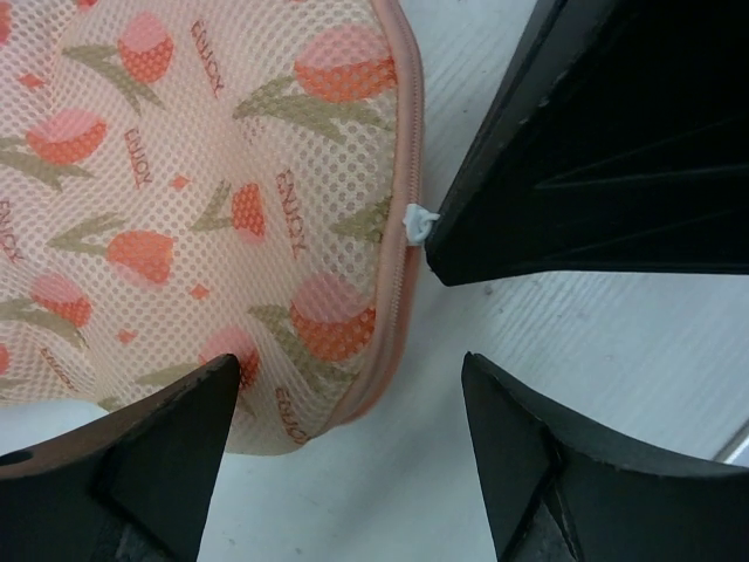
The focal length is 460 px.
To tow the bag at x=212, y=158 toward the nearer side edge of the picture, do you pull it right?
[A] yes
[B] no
[B]
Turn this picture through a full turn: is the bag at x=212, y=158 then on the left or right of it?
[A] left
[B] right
[A]
